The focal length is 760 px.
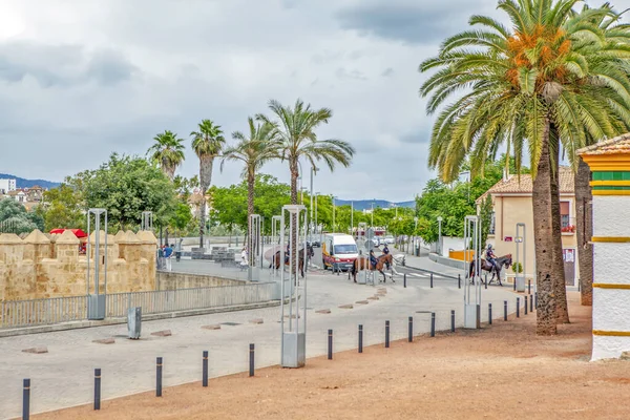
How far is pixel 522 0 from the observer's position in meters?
20.2

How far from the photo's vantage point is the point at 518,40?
20.3 m

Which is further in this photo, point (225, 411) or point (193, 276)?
point (193, 276)

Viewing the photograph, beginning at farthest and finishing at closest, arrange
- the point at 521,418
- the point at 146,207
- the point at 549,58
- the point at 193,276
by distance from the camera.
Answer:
the point at 146,207, the point at 193,276, the point at 549,58, the point at 521,418

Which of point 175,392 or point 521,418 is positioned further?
point 175,392

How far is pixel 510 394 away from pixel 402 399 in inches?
64.7

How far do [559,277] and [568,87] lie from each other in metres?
6.11

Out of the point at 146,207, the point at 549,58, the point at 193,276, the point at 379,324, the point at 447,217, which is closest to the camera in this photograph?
the point at 549,58

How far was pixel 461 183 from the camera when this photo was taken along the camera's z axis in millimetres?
76438

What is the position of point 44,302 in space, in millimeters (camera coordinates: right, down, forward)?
(-7664, 2634, 21609)

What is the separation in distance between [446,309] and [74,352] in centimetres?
1473

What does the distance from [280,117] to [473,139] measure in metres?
21.0

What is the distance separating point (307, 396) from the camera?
12.2m

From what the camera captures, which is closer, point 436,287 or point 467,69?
point 467,69

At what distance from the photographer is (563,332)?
812 inches

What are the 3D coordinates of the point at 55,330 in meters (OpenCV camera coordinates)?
(-7.38, 3.41, 21.64)

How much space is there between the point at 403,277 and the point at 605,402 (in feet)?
107

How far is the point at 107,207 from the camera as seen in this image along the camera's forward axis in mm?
50312

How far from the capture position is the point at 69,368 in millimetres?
15891

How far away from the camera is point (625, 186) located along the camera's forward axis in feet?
51.2

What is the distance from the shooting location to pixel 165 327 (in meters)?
23.0

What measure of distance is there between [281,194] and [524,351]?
59451 millimetres

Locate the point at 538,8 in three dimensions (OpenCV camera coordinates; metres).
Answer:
(5.89, -5.31, 20.14)
